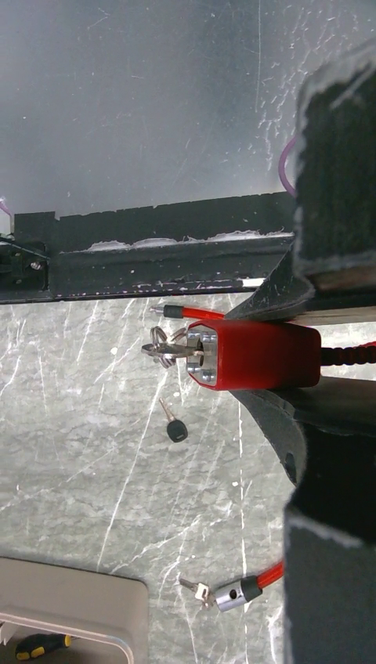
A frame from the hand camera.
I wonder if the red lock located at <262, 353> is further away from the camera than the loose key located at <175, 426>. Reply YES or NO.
NO

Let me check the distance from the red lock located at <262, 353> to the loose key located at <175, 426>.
394mm

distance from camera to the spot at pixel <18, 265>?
485mm

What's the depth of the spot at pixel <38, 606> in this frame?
413mm

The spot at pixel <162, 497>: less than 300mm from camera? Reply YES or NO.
NO

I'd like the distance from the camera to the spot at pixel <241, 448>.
448mm

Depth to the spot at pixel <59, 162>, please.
479mm

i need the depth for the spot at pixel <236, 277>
442mm

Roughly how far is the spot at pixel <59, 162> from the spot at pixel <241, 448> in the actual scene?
474mm

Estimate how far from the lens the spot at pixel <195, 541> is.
463mm

